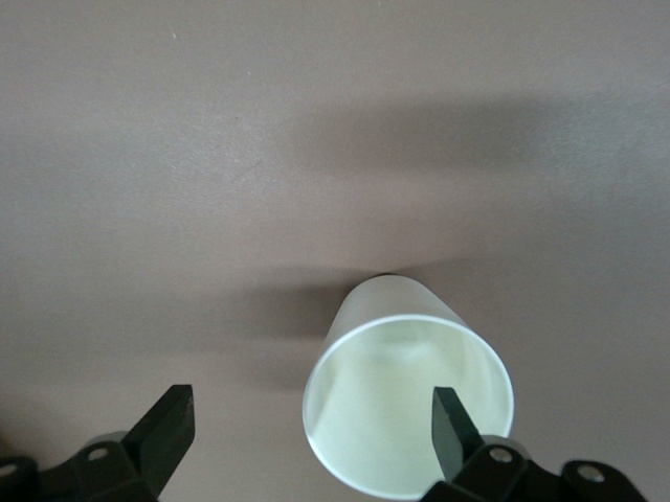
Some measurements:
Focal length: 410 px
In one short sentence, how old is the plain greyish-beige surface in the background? The photo can't show how old the surface is.
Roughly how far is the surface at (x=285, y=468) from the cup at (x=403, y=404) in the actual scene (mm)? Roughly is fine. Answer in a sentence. I get 106mm.
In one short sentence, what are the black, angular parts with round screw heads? They are the fingers of a gripper.
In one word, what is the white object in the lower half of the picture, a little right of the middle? Cup
